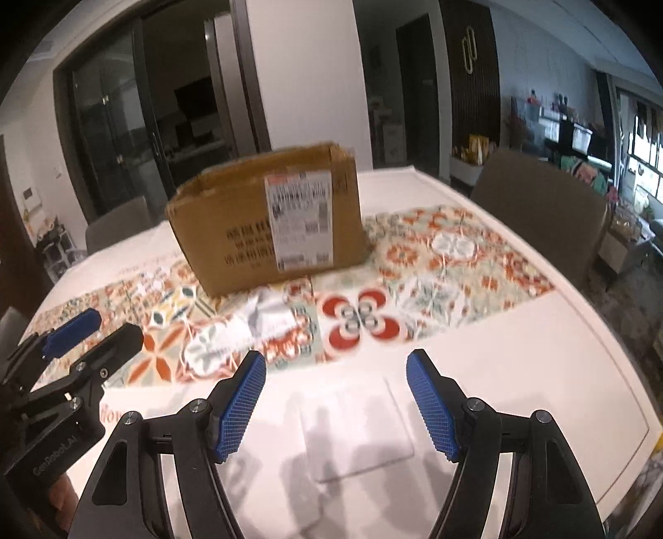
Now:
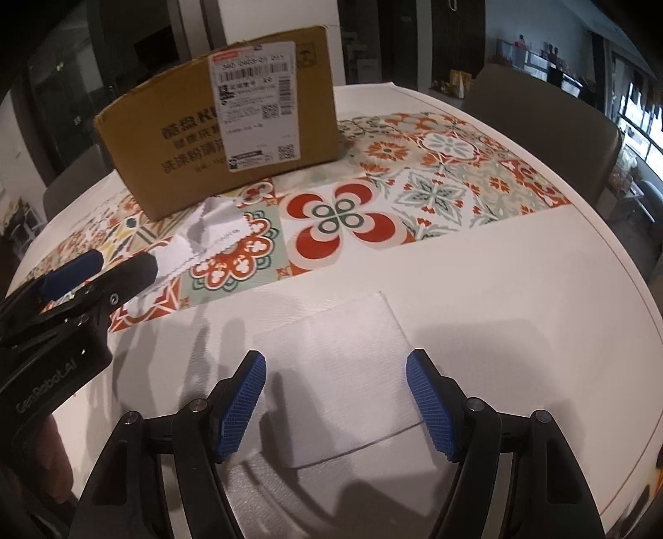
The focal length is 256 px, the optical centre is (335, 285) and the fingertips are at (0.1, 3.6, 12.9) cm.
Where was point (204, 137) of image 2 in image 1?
[260, 242]
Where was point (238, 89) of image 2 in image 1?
[288, 209]
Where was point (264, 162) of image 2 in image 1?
[305, 265]
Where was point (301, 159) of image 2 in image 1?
[334, 264]
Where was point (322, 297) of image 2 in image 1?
[346, 379]
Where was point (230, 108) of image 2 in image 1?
[280, 224]
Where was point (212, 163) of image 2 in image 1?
[265, 263]
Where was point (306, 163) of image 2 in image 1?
[337, 266]
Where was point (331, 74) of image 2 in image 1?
[358, 191]
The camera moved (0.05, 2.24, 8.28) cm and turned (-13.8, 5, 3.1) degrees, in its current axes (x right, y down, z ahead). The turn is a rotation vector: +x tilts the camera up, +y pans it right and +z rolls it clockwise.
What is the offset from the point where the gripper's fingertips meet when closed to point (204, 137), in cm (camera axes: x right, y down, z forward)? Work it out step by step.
Match in image 1: (260, 242)
Lens distortion: too large to triangulate
Depth ≈ 18.2 cm
Right of the camera ≈ -11.9 cm
Down from the camera ≈ -13.6 cm
Offset = (right, down, depth) - fingertips = (-11.9, -13.6, 18.2) - (0.1, 3.6, 12.9) = (-12.0, -17.2, 5.3) cm
Between the fingers? no
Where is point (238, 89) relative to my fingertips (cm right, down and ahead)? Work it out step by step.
Match in image 1: (288, 209)
Lens distortion: too large to triangulate
Depth ≈ 15.8 cm
Right of the camera ≈ -8.2 cm
Down from the camera ≈ -16.7 cm
Offset = (right, down, depth) - fingertips = (-8.2, -16.7, 15.8) - (0.1, 3.6, 12.9) = (-8.3, -20.3, 2.9) cm
Between the fingers? no
